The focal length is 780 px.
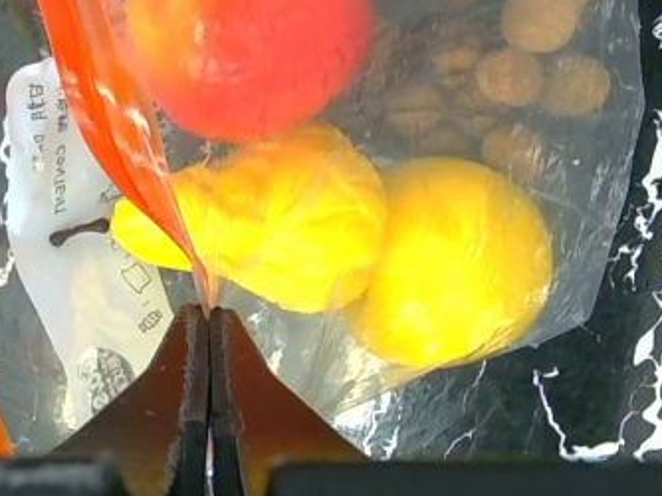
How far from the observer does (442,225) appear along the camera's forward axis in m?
0.261

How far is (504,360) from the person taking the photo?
370 mm

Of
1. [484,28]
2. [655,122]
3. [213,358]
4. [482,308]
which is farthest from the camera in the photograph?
[655,122]

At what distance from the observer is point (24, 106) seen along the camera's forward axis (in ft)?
1.165

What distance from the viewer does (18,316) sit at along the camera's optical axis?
0.380 meters

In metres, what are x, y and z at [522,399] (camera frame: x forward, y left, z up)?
(0.373, -0.086, -0.069)

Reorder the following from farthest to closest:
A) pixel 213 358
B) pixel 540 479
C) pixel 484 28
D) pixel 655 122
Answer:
pixel 655 122 → pixel 484 28 → pixel 213 358 → pixel 540 479

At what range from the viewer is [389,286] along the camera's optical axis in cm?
25.9

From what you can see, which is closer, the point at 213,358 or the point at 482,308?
the point at 213,358

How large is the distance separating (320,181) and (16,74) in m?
0.190

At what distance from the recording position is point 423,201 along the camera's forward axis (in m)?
0.264

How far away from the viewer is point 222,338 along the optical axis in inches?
4.90

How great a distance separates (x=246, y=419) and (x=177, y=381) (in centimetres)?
1.6

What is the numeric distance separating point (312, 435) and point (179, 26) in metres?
0.167

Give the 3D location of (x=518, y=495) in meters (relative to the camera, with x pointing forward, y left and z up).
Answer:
(0.035, -0.008, -0.011)

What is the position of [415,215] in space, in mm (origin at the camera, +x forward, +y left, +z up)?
(261, -27, 11)

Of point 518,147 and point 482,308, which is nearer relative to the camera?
point 482,308

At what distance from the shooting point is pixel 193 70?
22.7 centimetres

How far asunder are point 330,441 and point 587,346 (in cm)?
30.3

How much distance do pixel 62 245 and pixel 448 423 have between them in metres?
0.203

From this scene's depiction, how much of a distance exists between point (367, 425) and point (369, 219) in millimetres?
158

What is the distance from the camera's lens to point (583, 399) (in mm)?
371
